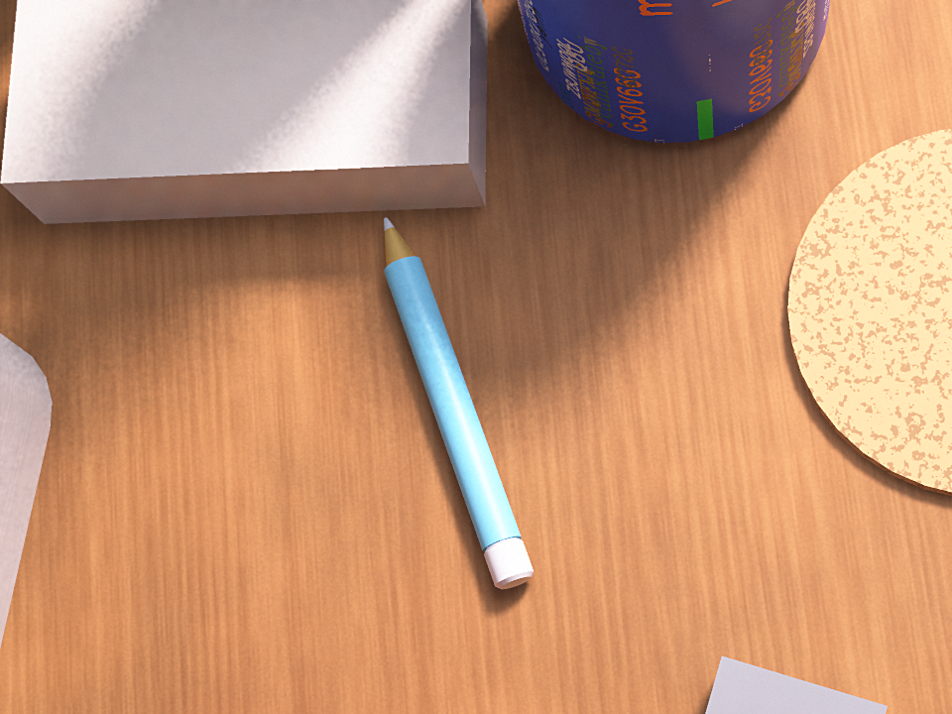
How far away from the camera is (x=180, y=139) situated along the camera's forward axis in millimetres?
447

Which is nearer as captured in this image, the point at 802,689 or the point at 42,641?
the point at 802,689

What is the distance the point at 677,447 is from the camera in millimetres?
438

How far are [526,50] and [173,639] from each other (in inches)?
7.02

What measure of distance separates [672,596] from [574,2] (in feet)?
0.467

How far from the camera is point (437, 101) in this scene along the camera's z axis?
0.440 meters

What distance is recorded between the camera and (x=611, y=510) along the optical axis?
436mm

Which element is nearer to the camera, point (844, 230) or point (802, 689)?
point (802, 689)

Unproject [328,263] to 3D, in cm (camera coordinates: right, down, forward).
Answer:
(-3.8, -2.4, 46.5)

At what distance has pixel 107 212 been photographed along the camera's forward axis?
0.471 m

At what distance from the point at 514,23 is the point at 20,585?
0.640 feet

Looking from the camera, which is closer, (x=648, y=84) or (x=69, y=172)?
(x=648, y=84)

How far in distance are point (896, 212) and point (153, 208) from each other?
191 mm

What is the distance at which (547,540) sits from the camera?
43.6 cm

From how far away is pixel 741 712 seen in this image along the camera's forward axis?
0.400 metres

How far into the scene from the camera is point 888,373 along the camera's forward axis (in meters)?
0.431

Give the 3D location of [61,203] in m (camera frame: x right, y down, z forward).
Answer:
(-0.108, -0.040, 0.465)

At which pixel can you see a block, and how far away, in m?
[245,107], 0.447 m
